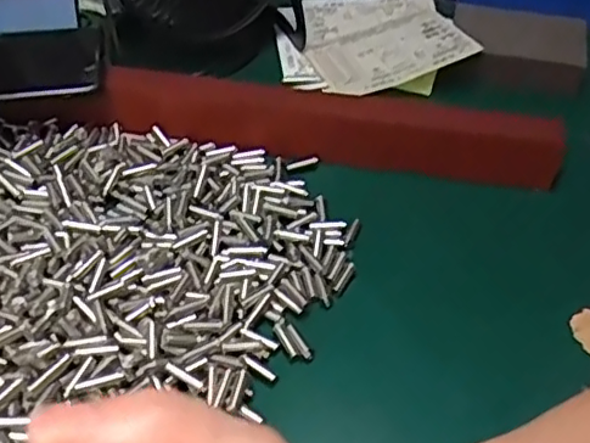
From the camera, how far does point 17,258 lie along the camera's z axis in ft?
1.185

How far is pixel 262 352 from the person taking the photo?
0.335 meters

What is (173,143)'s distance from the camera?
1.450ft

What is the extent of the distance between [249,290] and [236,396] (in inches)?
2.57

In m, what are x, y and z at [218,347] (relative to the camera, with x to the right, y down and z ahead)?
(-0.037, 0.060, 0.333)

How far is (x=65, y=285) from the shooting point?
347 millimetres

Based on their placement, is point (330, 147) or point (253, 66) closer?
point (330, 147)

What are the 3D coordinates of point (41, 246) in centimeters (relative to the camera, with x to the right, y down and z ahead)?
(-13.5, 1.3, 37.1)

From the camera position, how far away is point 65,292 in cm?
34.2

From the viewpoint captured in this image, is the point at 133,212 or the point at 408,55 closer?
the point at 133,212

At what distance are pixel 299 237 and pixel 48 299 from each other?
0.134m

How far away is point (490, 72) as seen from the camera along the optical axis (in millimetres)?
498

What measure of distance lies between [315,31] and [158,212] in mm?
237

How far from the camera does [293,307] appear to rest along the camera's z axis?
13.95 inches

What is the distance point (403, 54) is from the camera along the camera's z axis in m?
0.506

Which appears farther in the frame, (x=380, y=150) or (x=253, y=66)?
(x=253, y=66)

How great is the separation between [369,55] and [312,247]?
0.194m

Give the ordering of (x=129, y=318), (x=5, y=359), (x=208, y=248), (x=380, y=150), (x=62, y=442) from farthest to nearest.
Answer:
1. (x=380, y=150)
2. (x=208, y=248)
3. (x=129, y=318)
4. (x=5, y=359)
5. (x=62, y=442)

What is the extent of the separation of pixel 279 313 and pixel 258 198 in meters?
0.080

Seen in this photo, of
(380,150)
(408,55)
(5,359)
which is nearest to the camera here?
(5,359)

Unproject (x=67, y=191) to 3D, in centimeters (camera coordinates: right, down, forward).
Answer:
(-13.3, -1.7, 40.7)

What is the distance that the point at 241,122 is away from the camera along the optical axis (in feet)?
1.478

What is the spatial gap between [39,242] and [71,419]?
10.14 inches
